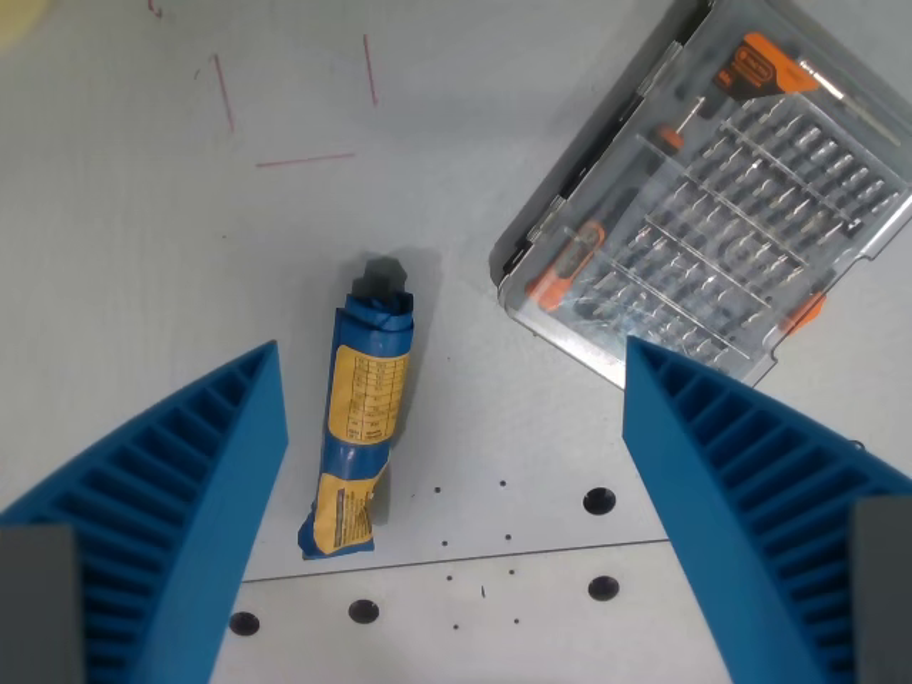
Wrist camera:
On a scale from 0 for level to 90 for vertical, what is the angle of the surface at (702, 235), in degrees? 3 deg.
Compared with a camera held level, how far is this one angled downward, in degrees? 65 deg.
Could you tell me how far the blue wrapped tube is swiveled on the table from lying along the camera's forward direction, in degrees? 13 deg.
